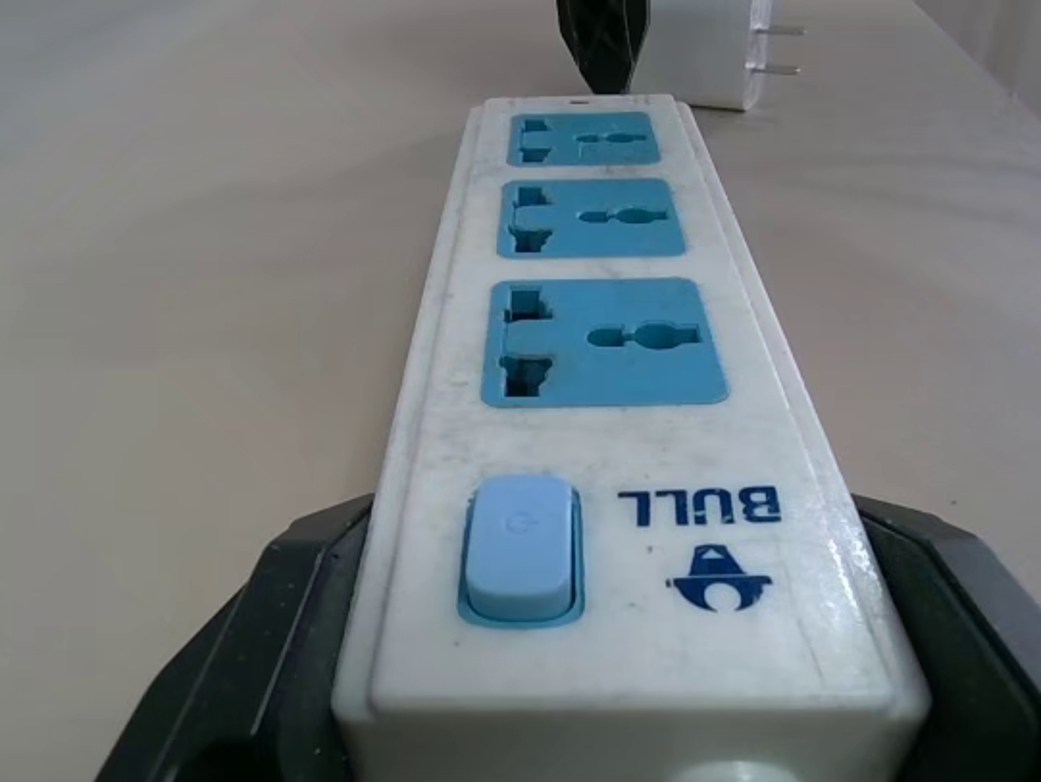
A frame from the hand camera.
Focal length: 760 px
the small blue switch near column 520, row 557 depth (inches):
3
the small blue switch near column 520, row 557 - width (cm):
1
